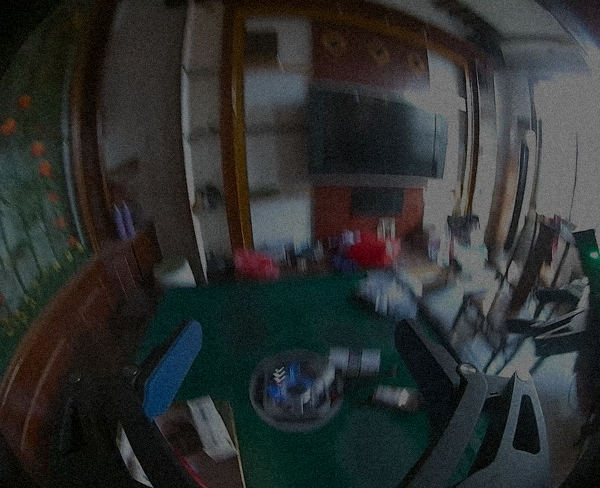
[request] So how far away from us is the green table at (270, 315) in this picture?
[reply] 0.61 metres.
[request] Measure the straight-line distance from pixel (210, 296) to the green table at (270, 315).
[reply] 0.22 metres.
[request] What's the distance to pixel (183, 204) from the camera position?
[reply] 1.56 metres.
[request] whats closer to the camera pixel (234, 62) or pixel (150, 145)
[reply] Pixel (234, 62).
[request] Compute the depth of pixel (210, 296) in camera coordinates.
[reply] 0.69 metres.
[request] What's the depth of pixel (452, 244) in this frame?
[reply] 1.68 metres.
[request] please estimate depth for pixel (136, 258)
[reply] 1.27 metres.
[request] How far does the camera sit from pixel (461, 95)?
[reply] 1.47 metres.
